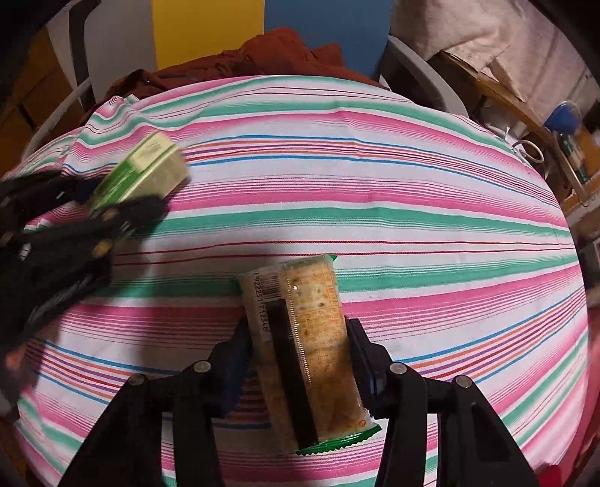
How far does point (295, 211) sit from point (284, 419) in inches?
4.67

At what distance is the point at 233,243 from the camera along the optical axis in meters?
0.135

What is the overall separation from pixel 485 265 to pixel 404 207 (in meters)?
0.085

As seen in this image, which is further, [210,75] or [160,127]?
[210,75]

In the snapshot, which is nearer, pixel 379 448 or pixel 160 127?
pixel 379 448

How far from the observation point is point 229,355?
0.280ft

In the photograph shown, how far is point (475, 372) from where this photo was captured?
0.113 metres

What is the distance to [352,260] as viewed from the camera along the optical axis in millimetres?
136

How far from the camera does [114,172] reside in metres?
0.093

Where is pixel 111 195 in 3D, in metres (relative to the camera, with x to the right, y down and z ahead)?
(-0.100, -0.036, 0.090)

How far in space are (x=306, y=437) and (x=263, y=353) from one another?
0.047m

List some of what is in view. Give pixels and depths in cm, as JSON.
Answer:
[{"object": "cracker pack", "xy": [304, 345], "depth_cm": 10.2}]

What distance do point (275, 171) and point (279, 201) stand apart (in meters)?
0.026

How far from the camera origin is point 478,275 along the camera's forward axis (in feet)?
0.456

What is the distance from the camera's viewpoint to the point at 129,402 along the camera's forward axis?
0.051m

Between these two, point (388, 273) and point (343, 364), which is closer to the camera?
point (343, 364)

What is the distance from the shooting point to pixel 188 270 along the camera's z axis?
0.127 metres

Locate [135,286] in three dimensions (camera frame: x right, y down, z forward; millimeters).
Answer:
(-104, 15, 121)
